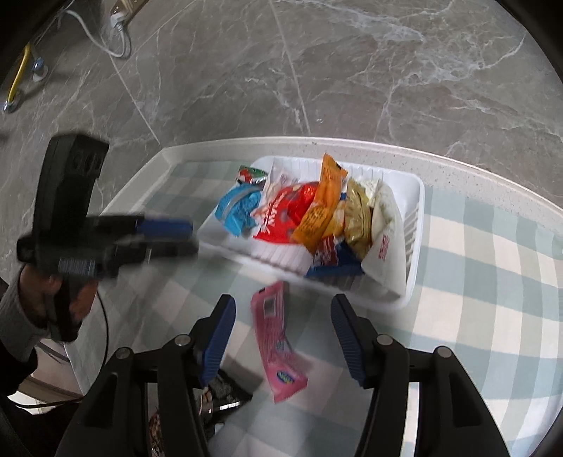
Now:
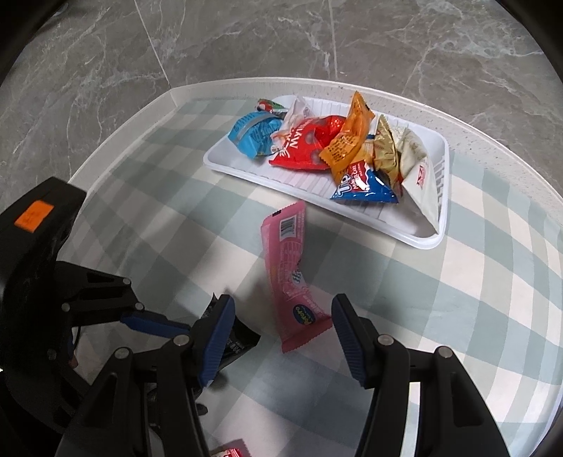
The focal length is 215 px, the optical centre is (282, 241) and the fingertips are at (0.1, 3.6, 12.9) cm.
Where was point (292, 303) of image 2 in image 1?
[275, 370]
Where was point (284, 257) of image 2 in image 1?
[266, 334]
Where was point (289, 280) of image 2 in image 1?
[273, 351]
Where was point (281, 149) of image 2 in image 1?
[262, 225]
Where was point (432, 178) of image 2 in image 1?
[399, 240]
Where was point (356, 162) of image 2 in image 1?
[327, 236]
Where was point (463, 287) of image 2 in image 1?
[439, 334]
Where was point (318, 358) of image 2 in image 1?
[303, 407]
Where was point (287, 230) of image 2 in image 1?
[268, 310]
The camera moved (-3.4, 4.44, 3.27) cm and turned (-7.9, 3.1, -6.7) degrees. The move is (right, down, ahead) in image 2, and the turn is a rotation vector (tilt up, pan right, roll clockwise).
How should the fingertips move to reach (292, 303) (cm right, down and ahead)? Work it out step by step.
Same point in image 1: (275, 370)
Lens distortion: too large to triangulate
Depth by eye: about 14.4 cm
Right of the camera: about 0.7 cm
Down from the camera: about 4.3 cm
From the fingertips = (right, down, depth) - fingertips = (0.7, 4.3, 14.4) - (0.1, 3.6, 12.9) = (0.6, 0.7, 1.5) cm
Between the fingers? maybe
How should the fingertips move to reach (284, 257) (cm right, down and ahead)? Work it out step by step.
Same point in image 1: (266, 334)
Lens distortion: too large to triangulate
Depth by eye: about 16.1 cm
Right of the camera = (x - centre x) * depth / focal length = (284 - 282) * 16.1 / 215 = 0.1 cm
Down from the camera = (y - centre y) * depth / focal length = (257 - 241) * 16.1 / 215 = 1.2 cm
From the fingertips = (right, down, depth) - fingertips = (0.1, 1.2, 16.1) - (0.1, 3.6, 12.9) = (0.0, -2.4, 3.2) cm
Between the fingers? no
